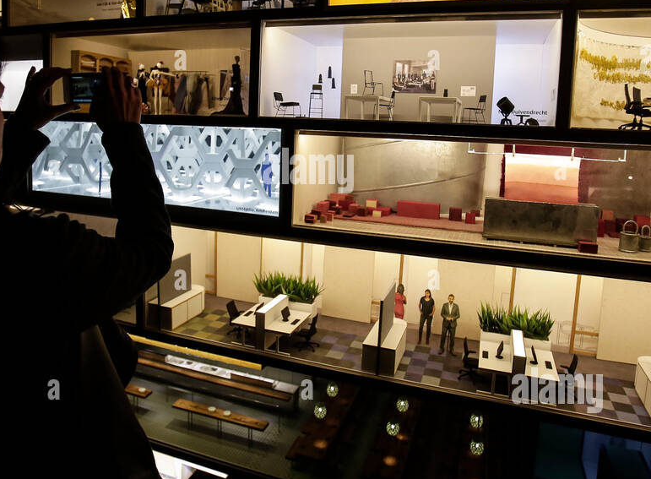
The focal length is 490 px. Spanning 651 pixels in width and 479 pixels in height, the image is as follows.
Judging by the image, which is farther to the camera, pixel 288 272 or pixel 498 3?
pixel 288 272

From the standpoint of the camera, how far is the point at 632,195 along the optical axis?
7.92 feet

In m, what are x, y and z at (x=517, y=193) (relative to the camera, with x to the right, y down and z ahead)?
(0.88, -0.21, 2.30)

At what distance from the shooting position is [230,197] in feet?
8.46

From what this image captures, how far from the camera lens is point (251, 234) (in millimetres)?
2454

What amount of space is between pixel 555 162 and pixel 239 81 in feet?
5.21

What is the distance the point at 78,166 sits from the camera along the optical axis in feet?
9.66

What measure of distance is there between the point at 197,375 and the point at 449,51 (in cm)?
246

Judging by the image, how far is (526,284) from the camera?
8.74 ft

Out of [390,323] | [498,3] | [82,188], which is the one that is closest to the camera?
[498,3]

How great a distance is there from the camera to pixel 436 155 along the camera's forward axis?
268 centimetres

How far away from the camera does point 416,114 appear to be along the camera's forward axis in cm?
245

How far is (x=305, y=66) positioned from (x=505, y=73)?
1.02 m

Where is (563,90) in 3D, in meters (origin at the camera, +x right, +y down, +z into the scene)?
(0.89, -0.56, 1.86)

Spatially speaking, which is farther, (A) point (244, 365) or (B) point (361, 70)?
(A) point (244, 365)

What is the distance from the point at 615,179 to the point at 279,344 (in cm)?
184

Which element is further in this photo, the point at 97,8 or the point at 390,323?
the point at 97,8

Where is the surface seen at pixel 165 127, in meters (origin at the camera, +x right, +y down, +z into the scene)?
(-0.92, -0.64, 2.75)

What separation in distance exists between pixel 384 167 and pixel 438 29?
0.80m

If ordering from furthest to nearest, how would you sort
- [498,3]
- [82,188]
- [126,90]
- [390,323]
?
[82,188] → [390,323] → [498,3] → [126,90]

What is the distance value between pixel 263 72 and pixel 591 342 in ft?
7.02

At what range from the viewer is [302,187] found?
2.39 meters

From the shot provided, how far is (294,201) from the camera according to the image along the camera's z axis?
2.34 m
